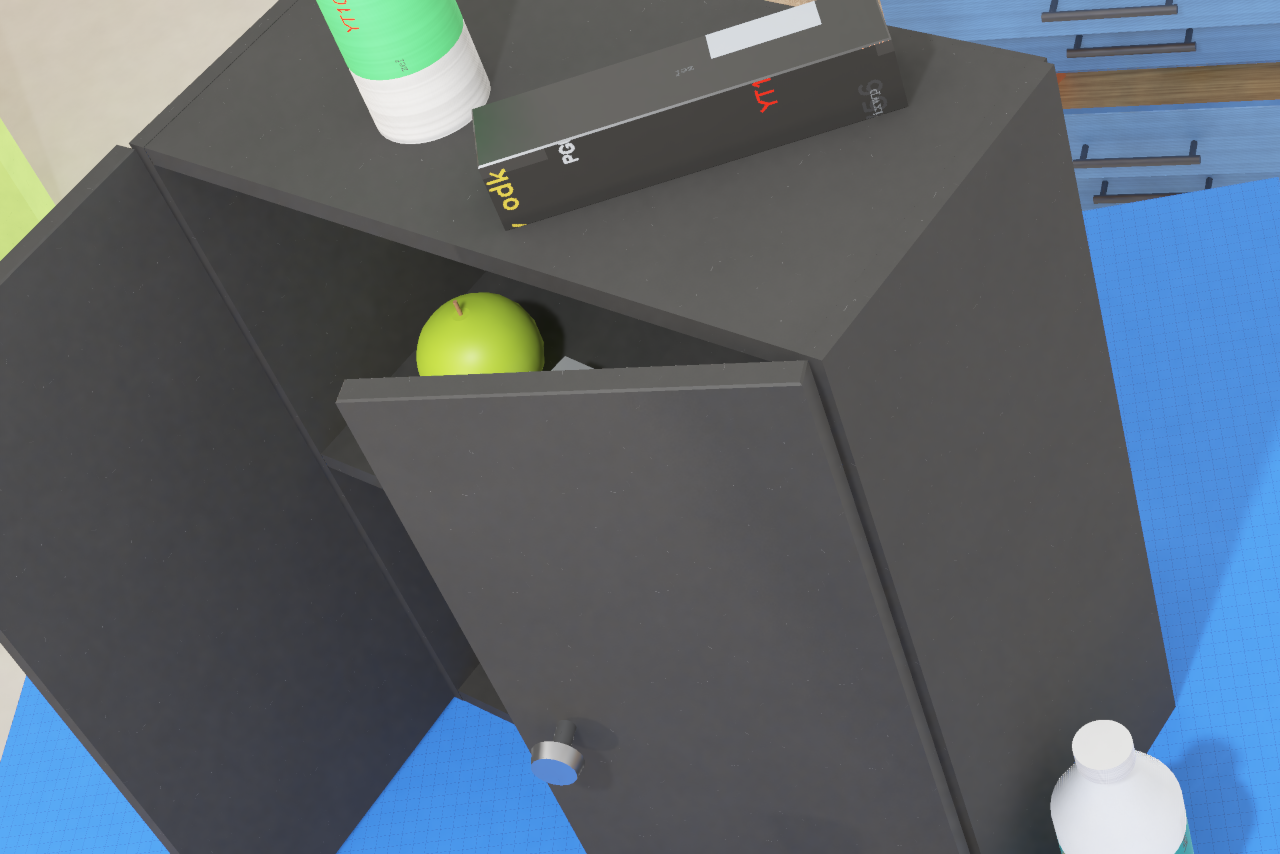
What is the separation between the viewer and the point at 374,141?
107.7cm

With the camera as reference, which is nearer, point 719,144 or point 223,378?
point 719,144

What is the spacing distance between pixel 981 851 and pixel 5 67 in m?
3.059

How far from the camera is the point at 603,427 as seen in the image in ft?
3.047

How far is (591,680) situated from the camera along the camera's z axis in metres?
1.079

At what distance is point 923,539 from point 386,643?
19.81 inches

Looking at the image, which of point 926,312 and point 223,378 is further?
point 223,378

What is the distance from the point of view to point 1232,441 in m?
1.436

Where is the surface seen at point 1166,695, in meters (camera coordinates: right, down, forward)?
(0.310, 0.158, 1.294)

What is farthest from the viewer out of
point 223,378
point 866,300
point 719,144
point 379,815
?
point 379,815

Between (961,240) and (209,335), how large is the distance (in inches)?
18.02

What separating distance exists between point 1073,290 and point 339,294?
0.442 meters

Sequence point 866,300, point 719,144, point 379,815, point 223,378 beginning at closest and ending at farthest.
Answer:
point 866,300, point 719,144, point 223,378, point 379,815

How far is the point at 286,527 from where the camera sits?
1297mm

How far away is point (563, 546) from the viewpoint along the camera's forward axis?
999mm

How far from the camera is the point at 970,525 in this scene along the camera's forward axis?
103.2 centimetres

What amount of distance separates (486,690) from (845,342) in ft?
2.054

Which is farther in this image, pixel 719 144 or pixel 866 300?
pixel 719 144

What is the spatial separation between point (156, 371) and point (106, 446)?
0.049 m

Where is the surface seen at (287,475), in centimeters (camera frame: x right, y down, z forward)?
(-20.6, 2.8, 128.7)

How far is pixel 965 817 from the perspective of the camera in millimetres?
1125

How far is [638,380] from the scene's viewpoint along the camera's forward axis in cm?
90.9

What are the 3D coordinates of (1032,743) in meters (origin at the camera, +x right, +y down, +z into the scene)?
(0.207, 0.167, 1.160)
